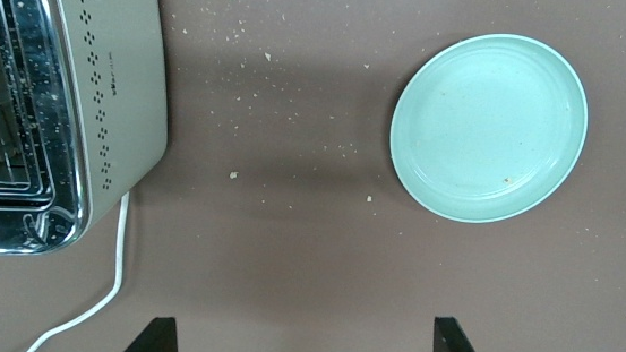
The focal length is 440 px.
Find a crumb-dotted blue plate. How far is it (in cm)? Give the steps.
Pixel: (490, 121)
Edges: (397, 174), (579, 83)
Span in pixels = √((579 − 397)² + (174 − 83)²) = 203 px
True span ≈ 20.2 cm
Distance from the camera = focal length × true span ÷ span in pixels = 440 × 20.2 ÷ 203 = 43.8 cm
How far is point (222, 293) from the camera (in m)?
0.54
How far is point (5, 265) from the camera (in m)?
0.52
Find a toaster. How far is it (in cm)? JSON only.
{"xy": [67, 99], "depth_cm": 26.9}
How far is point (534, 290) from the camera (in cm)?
54.2
